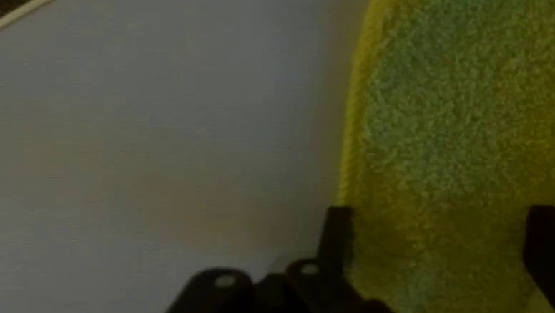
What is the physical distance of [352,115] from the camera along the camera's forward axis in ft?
0.500

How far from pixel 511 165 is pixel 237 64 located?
0.285ft

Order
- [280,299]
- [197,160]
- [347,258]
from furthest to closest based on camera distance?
[197,160] → [347,258] → [280,299]

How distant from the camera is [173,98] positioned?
157mm

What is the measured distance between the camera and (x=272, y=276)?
126 mm

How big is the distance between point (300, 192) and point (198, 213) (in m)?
0.032

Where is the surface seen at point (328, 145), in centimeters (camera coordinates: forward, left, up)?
(15.8, -1.6, 0.3)

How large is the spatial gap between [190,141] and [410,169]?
0.066 meters

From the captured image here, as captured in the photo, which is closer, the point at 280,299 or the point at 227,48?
the point at 280,299

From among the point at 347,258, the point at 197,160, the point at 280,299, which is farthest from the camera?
the point at 197,160

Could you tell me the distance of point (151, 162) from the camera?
0.163m

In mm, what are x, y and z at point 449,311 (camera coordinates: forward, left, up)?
(167, -56, -51)

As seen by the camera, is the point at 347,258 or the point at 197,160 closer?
the point at 347,258

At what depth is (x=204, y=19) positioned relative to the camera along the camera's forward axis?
14.9 cm

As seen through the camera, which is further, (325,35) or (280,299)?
(325,35)

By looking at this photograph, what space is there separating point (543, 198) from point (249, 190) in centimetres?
9.1

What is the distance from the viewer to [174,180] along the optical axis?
0.164 m

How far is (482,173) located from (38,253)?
0.456ft

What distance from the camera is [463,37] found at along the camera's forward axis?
0.462ft

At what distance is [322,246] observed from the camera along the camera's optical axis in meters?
0.133

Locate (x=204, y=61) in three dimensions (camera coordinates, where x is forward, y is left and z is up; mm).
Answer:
(153, 20, 27)

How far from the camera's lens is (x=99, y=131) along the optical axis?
0.161 metres

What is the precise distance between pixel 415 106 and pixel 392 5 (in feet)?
0.095
